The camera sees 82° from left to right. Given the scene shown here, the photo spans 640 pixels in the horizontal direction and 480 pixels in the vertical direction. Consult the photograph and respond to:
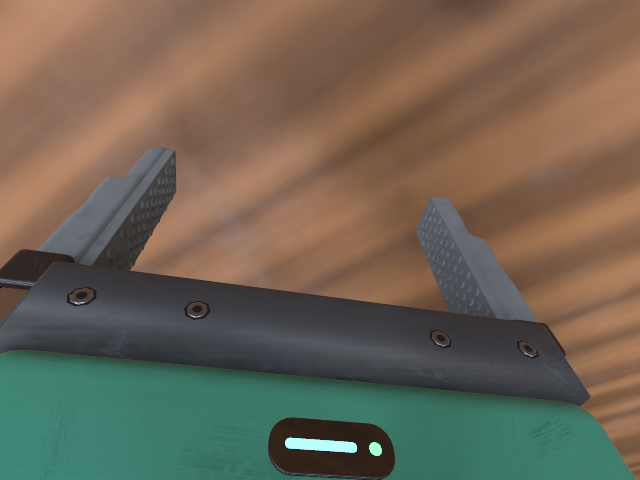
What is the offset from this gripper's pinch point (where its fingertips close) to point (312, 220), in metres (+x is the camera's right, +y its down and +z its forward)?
(0.002, 0.010, 0.033)

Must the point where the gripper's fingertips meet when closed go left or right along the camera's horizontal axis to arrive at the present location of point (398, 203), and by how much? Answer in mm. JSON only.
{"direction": "right", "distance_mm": 48}

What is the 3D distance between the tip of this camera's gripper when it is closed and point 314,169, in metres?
0.021

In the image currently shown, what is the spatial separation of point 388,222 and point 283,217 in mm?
57

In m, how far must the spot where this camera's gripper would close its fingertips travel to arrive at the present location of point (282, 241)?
0.048

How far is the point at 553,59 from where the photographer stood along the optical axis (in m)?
0.152

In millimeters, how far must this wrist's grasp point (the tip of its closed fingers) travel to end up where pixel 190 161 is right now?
59

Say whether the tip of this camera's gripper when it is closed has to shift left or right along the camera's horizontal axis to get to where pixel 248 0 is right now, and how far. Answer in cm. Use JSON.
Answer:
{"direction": "left", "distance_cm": 2.0}

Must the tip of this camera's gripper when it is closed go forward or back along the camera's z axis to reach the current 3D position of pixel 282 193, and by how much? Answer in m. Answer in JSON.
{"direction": "forward", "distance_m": 0.023}

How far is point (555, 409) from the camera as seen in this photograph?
0.069m

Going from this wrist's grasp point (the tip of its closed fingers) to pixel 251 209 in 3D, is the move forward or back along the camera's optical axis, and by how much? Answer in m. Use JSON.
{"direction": "forward", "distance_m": 0.028}

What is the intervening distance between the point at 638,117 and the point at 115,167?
9.66 inches

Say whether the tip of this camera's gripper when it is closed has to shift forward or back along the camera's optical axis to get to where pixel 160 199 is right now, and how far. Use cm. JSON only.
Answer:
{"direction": "back", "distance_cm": 2.6}

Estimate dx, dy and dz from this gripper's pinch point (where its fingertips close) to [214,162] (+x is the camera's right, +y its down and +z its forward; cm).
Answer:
(-4.4, -1.6, 1.2)

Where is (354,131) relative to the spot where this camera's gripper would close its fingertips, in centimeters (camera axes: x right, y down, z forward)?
(2.2, -2.9, 0.5)

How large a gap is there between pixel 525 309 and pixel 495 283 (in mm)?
12

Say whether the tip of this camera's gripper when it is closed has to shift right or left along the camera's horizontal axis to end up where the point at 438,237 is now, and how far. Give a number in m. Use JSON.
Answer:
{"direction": "right", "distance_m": 0.056}

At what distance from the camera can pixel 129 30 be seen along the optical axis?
0.465 ft

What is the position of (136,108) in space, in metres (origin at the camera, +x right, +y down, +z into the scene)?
(-0.080, -0.057, 0.159)

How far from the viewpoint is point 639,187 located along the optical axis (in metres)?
0.190
